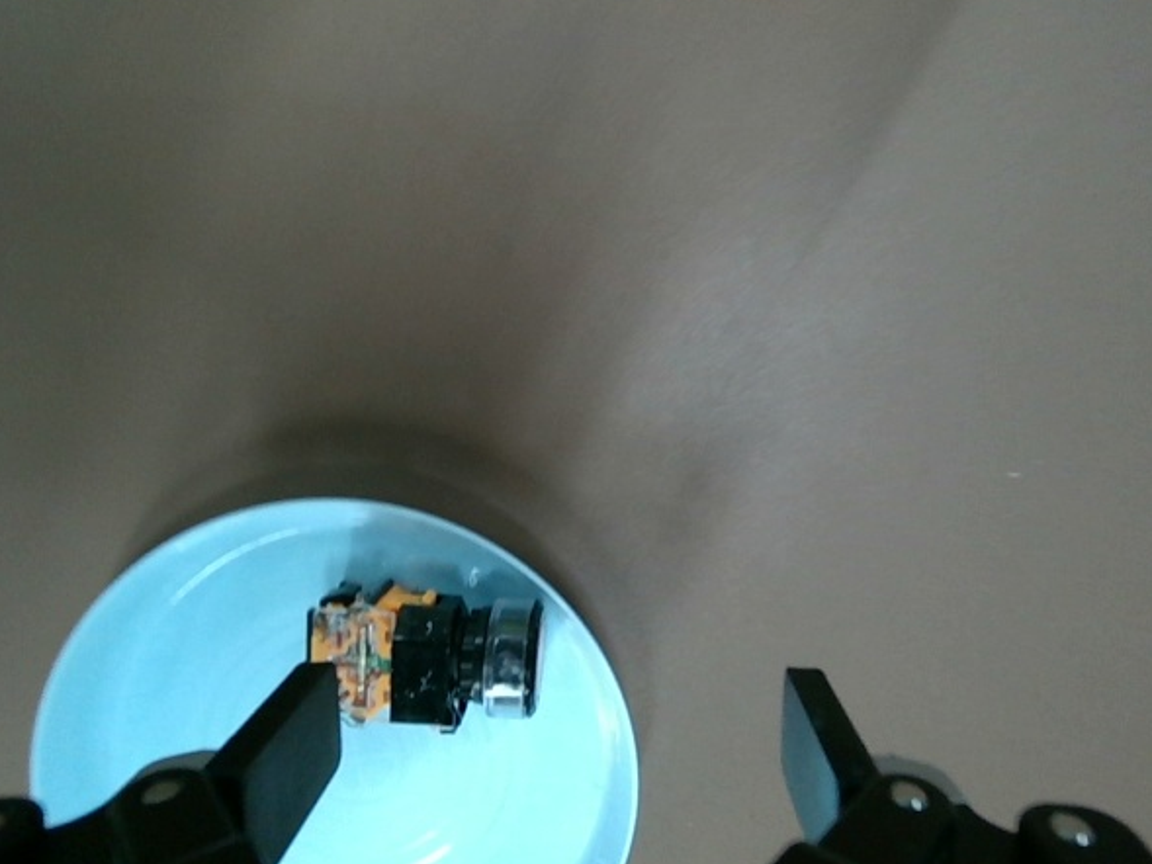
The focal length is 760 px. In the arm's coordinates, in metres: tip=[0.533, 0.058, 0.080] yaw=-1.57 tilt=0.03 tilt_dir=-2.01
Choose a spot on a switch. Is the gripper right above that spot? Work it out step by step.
Switch: at (417, 659)
Spot straight below the gripper: (576, 562)
Gap right in the image: about -0.045 m
Gap up in the image: about -0.018 m
Image right, in the arm's axes = (cos(yaw), sin(yaw)) = (cos(-1.57), sin(-1.57)) = (0.001, -1.000)
Image up, in the arm's axes = (-sin(yaw), cos(yaw)) = (1.000, 0.001)
Move = gap right * image right + gap up * image up = -0.045 * (0.001, -1.000) + (-0.018) * (1.000, 0.001) = (-0.018, 0.045) m
Target = tip + move = (0.533, 0.058) + (-0.018, 0.045) = (0.515, 0.103) m
Length of the move = sqrt((-0.018)^2 + 0.045^2) = 0.048 m
Lined up (within 0.02 m)? 0.048 >= 0.02, so no
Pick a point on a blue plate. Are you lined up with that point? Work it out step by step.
Blue plate: at (165, 720)
Spot straight below the gripper: (576, 562)
Gap right in the image: about -0.135 m
Gap up in the image: about -0.051 m
Image right, in the arm's axes = (cos(yaw), sin(yaw)) = (cos(-1.57), sin(-1.57)) = (0.001, -1.000)
Image up, in the arm's axes = (-sin(yaw), cos(yaw)) = (1.000, 0.001)
Move = gap right * image right + gap up * image up = -0.135 * (0.001, -1.000) + (-0.051) * (1.000, 0.001) = (-0.051, 0.135) m
Target = tip + move = (0.533, 0.058) + (-0.051, 0.135) = (0.482, 0.193) m
Length of the move = sqrt((-0.051)^2 + 0.135^2) = 0.144 m
Lined up (within 0.02 m)? 0.144 >= 0.02, so no
